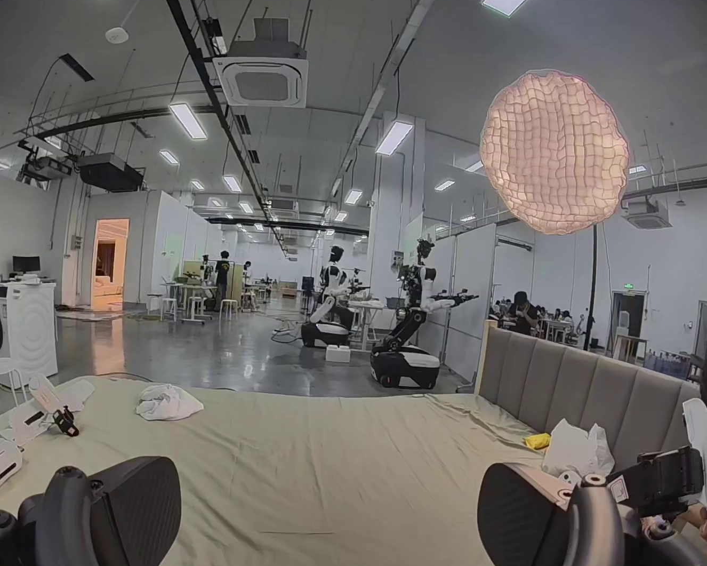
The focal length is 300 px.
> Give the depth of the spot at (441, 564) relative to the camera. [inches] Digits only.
14.7
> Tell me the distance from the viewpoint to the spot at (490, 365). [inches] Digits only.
52.9
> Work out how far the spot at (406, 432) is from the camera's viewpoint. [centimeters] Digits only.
94.5
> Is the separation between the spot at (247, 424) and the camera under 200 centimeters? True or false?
true
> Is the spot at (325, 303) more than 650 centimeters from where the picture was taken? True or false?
false
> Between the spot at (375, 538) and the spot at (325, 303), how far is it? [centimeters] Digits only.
409.4
